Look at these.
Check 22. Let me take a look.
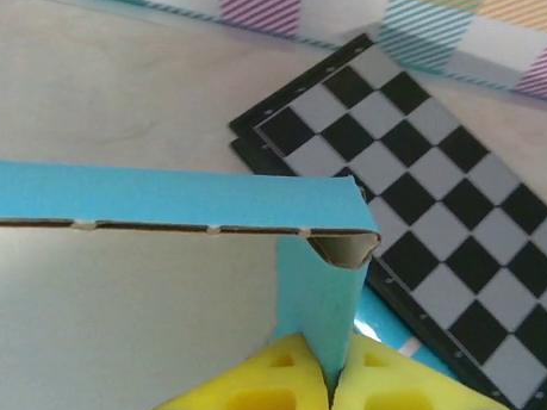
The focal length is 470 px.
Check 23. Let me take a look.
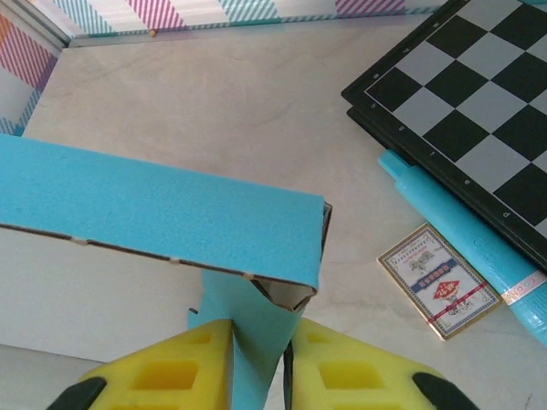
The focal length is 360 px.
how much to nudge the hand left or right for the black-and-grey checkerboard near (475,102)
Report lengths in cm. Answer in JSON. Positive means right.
{"right_cm": 20.7}
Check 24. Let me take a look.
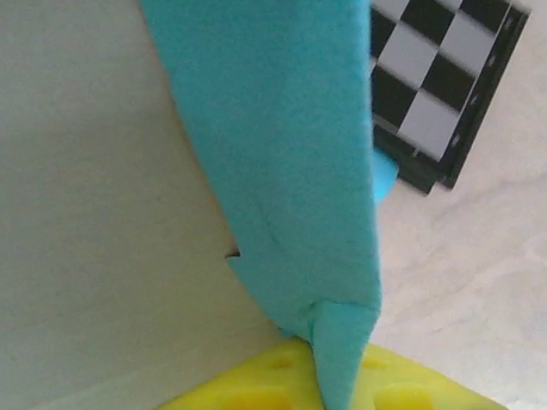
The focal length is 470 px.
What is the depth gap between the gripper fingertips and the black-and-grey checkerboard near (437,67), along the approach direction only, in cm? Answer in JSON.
{"value_cm": 31.0}
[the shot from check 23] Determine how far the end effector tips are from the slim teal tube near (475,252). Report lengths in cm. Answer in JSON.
{"value_cm": 28.3}
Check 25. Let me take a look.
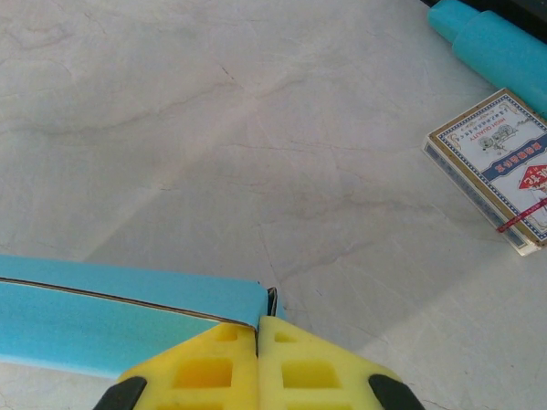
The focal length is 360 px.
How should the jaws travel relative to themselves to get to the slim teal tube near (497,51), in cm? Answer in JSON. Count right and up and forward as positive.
{"right_cm": 15.5, "up_cm": 5.9, "forward_cm": 17.9}
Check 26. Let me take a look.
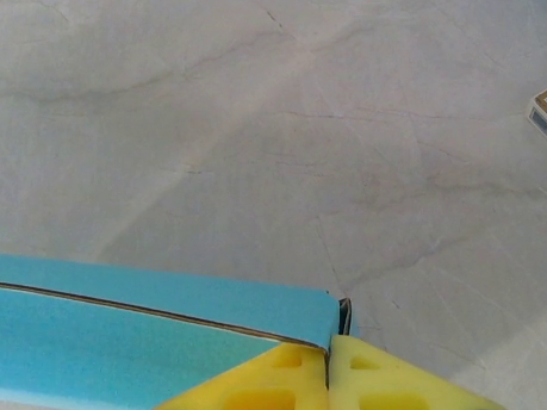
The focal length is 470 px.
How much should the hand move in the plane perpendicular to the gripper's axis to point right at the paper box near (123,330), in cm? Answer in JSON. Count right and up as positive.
{"right_cm": -4.2, "up_cm": 0.4}
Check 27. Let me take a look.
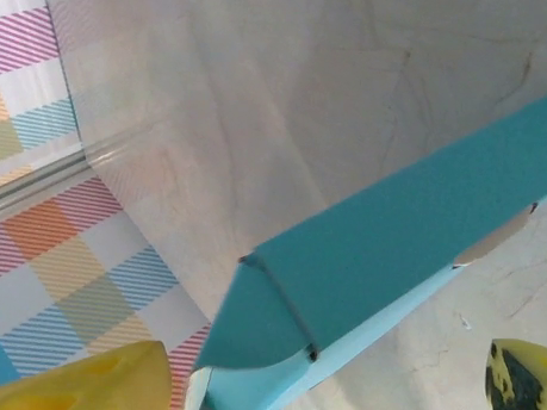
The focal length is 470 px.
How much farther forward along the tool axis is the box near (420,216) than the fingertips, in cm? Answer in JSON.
{"value_cm": 4.1}
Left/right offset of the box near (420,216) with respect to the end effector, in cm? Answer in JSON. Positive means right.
{"right_cm": 2.5}
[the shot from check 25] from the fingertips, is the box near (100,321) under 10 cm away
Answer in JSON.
{"value": true}
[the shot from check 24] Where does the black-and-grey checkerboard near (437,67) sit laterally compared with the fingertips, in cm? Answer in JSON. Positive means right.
{"right_cm": 9.2}
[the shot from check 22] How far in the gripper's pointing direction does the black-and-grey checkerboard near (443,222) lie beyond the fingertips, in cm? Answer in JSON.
{"value_cm": 29.3}
